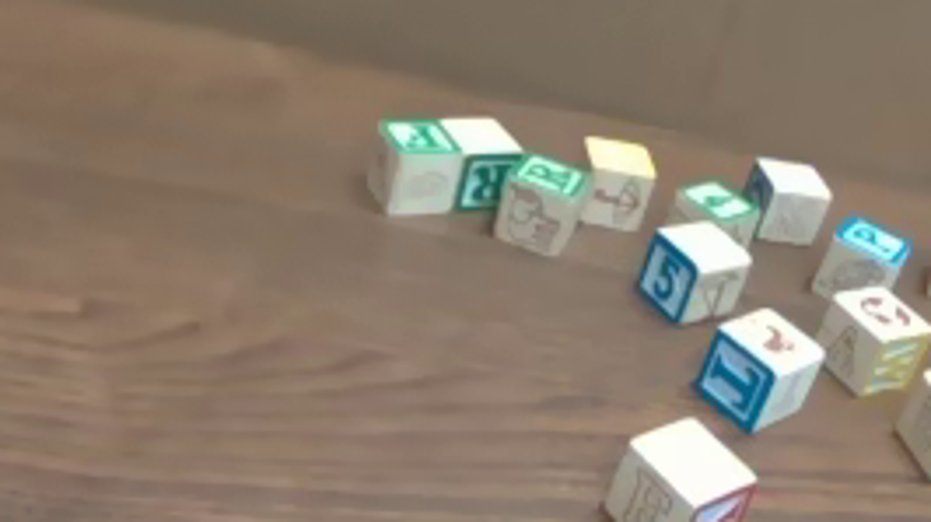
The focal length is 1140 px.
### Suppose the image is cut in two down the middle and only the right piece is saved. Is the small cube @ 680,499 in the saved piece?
yes

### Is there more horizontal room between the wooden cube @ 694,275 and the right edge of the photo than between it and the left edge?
no

